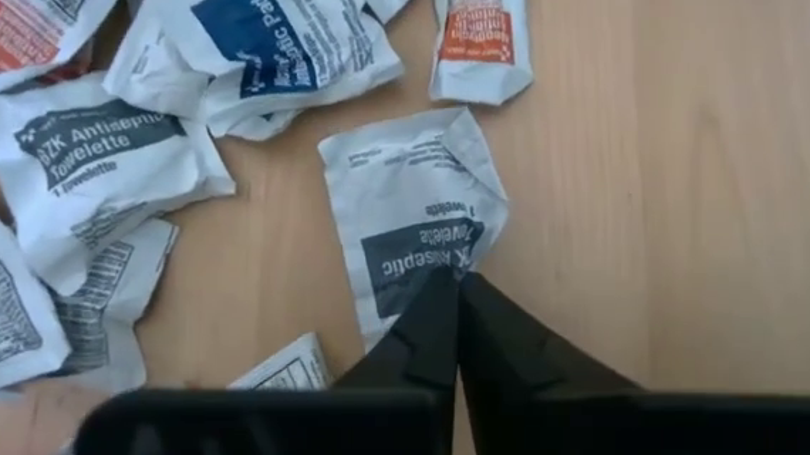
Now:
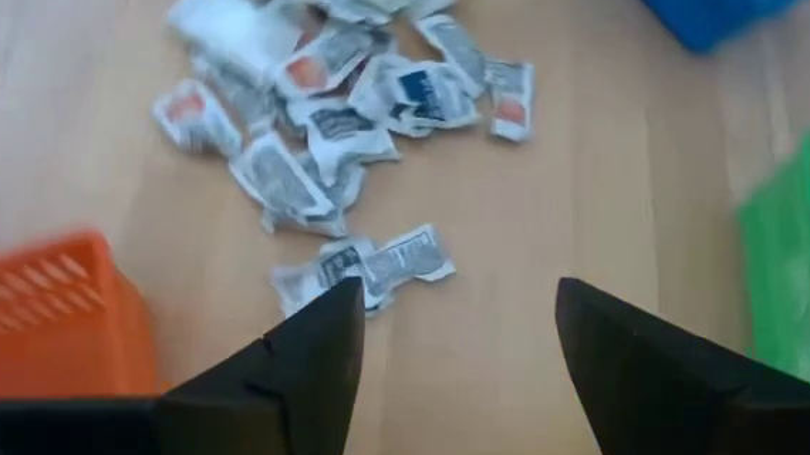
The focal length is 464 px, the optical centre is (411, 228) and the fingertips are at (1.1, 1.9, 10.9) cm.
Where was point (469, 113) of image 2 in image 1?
[376, 58]
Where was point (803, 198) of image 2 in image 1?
out of view
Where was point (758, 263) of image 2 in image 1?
out of view
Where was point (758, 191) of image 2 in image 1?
out of view
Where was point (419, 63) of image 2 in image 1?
out of view
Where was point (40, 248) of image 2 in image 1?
out of view
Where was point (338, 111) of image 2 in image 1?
[87, 112]
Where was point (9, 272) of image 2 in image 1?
out of view
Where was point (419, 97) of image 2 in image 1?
[251, 44]
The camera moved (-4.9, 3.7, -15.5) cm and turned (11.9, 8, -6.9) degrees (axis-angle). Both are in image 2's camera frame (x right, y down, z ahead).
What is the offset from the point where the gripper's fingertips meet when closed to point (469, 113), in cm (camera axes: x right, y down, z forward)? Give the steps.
Same point in image 1: (376, 58)
Lens distortion: small
With the camera's turn undone = (376, 58) rotated by (-11.9, -8, 6.9) degrees = (328, 152)
Parallax in x = 328 - 469 = -141 px
Pixels from centre = 328 - 411 = -83 px
Depth = (focal length * move right - pixels from centre * move ahead) / parallax = (464 * (-4.9) - (-83) * (-15.5)) / (-141) = (-2273.6 - 1286.5) / (-141) = -3560.1 / (-141) = 25.2 cm
Right of the camera = (x - centre x) * depth / focal length = (469 - 411) * 25.2 / 464 = 3.1 cm
Down from the camera = (y - centre y) * depth / focal length = (113 - 228) * 25.2 / 464 = -6.2 cm
From the fingertips = (right, down, depth) - fingertips = (3.1, -6.2, 25.2) - (1.1, 1.9, 10.9) = (2.0, -8.1, 14.3) cm
Between the fingers? no
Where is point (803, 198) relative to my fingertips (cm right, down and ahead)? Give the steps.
Same point in image 1: out of view, so can't triangulate
Depth by eye: about 22.0 cm
Right of the camera: about 18.9 cm
Down from the camera: about -1.5 cm
From the fingertips = (right, down, depth) - fingertips = (18.9, -1.5, 22.0) - (1.1, 1.9, 10.9) = (17.8, -3.4, 11.1) cm
Between the fingers? no
